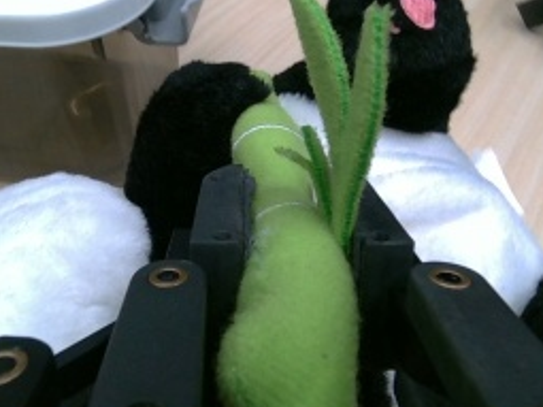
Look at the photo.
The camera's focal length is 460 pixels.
- How far is pixel <269, 346> from where the picture was taken?
(A) 6.7 cm (B) 14.5 cm
- (A)
- How far does pixel <130, 114> sit from pixel <275, 241>?
(A) 26.4 cm (B) 17.3 cm
- (B)
- For this image, determine the depth of pixel <358, 269>.
(A) 1.8 cm (B) 17.4 cm (C) 8.2 cm (D) 3.9 cm
- (C)
- Is pixel <439, 312> more in the foreground than pixel <130, 114>?
(A) No (B) Yes
- (B)
- When you look at this picture and think about how far things are from the camera, which would you say is nearer, pixel <275, 241> or pixel <139, 322>?
(A) pixel <275, 241> (B) pixel <139, 322>
- (B)
- Tell me if pixel <401, 320> is beyond 6 cm from the camera.
(A) Yes (B) No
- (A)
